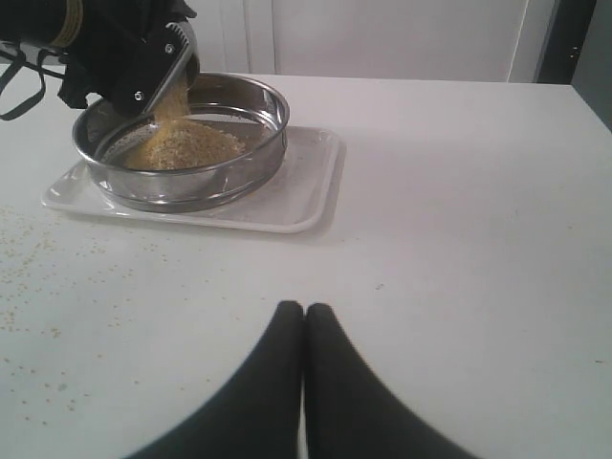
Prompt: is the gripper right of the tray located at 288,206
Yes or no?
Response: yes

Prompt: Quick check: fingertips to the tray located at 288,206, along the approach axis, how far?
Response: about 0.322 metres

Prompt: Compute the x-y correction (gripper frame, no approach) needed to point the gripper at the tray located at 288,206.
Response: left by 0.012 metres; down by 0.083 metres

